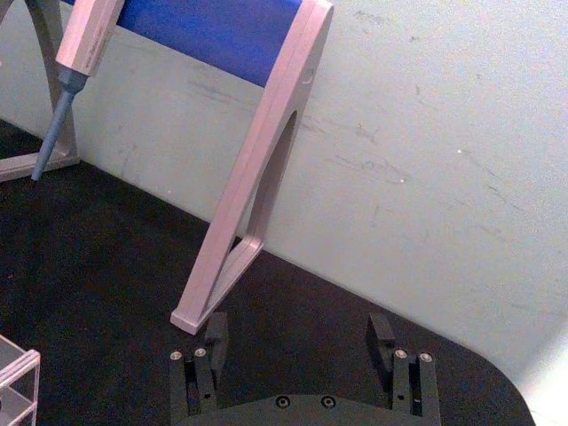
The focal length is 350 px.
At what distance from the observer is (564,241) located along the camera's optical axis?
13.99 inches

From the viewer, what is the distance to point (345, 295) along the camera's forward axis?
0.423 m

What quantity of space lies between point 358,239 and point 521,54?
23.8cm

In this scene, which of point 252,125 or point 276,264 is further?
point 276,264

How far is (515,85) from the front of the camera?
1.062 ft

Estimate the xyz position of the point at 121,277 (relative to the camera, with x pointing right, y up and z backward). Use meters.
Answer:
(-0.149, -0.059, -0.322)

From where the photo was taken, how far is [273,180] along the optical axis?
1.199 feet

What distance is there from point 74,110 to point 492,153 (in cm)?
51.0

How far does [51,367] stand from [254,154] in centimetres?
20.2

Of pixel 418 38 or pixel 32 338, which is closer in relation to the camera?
pixel 32 338

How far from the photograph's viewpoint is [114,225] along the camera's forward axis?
0.383m

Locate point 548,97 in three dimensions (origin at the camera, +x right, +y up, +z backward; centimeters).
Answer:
(24.7, 10.7, -32.0)

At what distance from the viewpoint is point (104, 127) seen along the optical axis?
1.520ft

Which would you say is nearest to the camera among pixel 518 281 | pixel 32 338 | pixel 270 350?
pixel 32 338

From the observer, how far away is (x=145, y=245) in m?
0.373

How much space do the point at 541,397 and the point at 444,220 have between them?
25.4 centimetres

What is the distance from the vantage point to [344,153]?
38.8 centimetres

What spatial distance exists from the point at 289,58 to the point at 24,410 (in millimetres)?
258

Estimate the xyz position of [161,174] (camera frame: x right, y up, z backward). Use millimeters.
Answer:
(-159, 52, -464)

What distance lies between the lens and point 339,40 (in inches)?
13.84

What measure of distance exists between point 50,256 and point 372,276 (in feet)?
1.119

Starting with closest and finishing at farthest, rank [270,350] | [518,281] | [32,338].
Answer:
[32,338], [270,350], [518,281]
